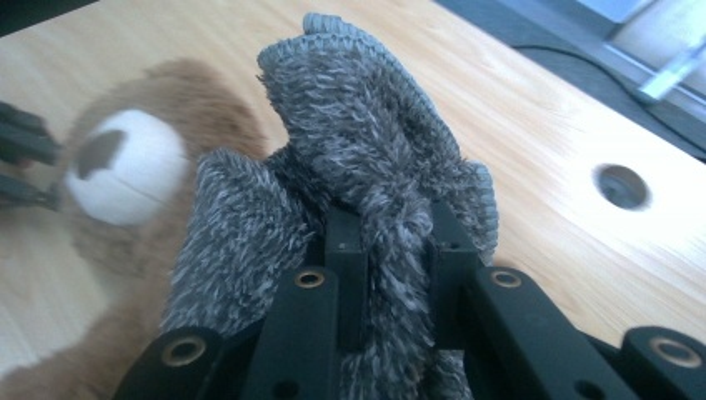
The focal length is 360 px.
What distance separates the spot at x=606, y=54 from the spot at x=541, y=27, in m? Approx. 0.264m
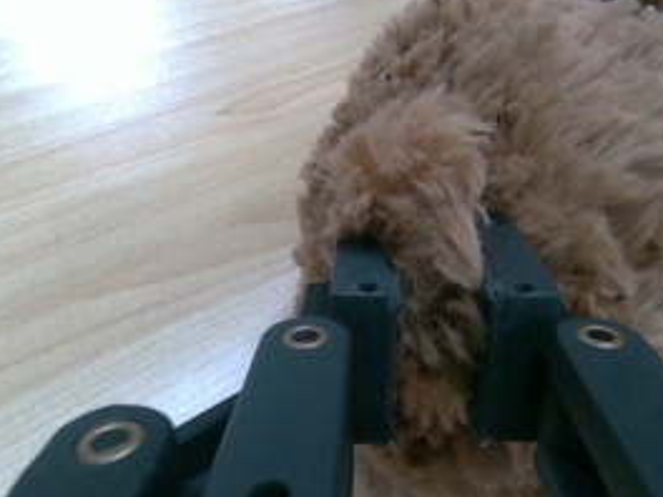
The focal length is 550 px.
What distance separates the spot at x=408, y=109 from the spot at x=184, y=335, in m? Approx. 0.121m
